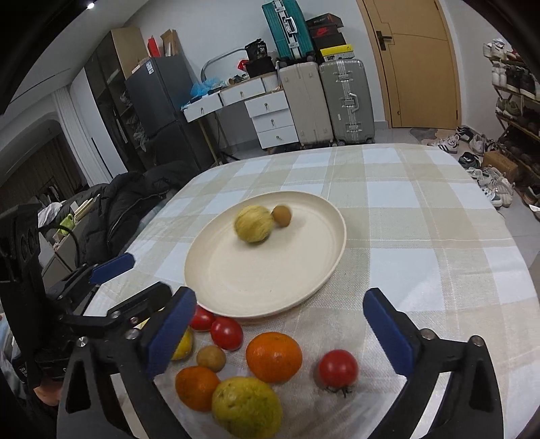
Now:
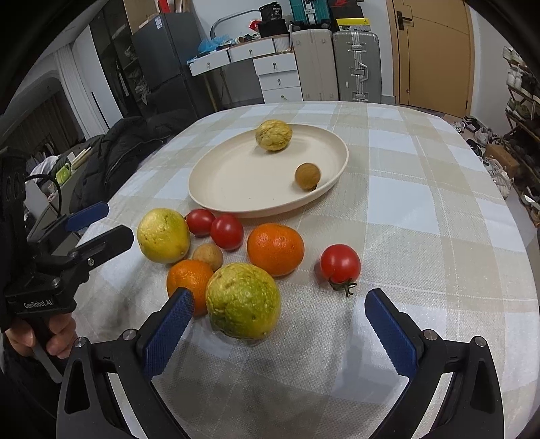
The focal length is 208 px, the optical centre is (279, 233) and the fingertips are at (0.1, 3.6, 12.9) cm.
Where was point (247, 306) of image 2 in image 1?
[249, 423]
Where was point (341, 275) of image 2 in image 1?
[338, 381]
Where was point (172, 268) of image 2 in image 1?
[180, 373]
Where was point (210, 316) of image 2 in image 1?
[216, 421]
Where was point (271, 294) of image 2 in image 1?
[270, 410]
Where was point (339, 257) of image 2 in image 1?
[337, 363]
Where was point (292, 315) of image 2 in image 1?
[293, 414]
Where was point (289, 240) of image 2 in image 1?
[285, 355]
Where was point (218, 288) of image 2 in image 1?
[222, 408]
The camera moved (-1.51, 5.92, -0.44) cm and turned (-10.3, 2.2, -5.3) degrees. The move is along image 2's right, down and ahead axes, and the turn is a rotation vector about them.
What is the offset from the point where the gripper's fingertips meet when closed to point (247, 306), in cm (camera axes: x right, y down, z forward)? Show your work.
In image 1: (249, 423)
Lens distortion: too large to triangulate
Depth ~ 11.4 cm
Right of the camera ~ -1.9 cm
Down from the camera ~ 4.2 cm
Offset = (right, down, depth) - fingertips = (-1.9, 4.2, 11.4) - (0.1, 3.6, 12.9) = (-2.0, 0.6, -1.5) cm
Between the fingers? yes
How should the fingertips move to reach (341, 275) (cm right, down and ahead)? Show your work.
In image 1: (338, 381)
Lens distortion: too large to triangulate
Depth ~ 14.0 cm
Right of the camera ~ 4.4 cm
Down from the camera ~ 2.9 cm
Offset = (right, down, depth) - fingertips = (4.4, 2.9, 14.0) - (0.1, 3.6, 12.9) = (4.3, -0.7, 1.1) cm
Between the fingers? maybe
